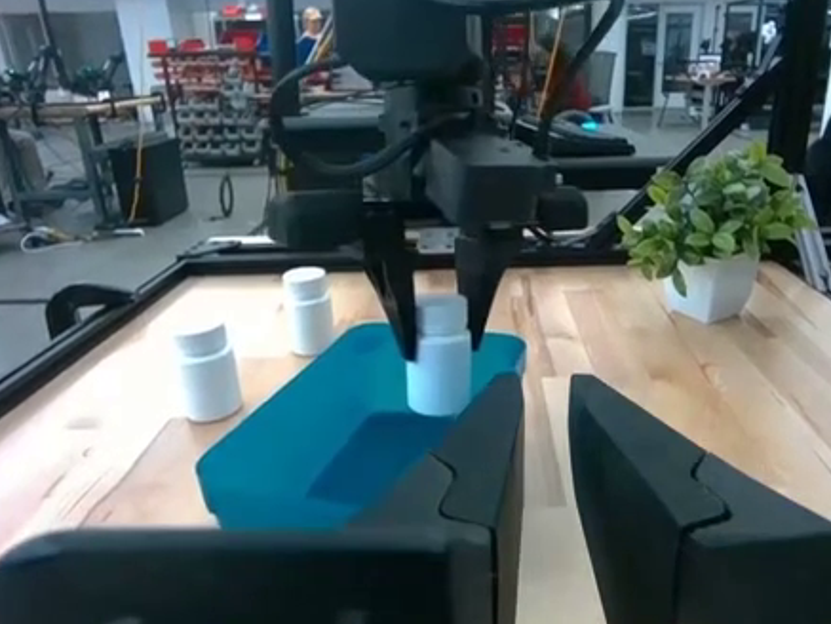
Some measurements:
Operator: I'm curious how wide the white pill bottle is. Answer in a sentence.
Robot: A grasp on the white pill bottle requires a jaw opening of about 32 mm.
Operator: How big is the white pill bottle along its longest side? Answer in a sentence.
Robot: Based on the photo, the length of the white pill bottle is estimated at 75 mm.
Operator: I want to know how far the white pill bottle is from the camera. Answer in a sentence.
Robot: From the viewpoint of this photo, the white pill bottle is 371 mm away.
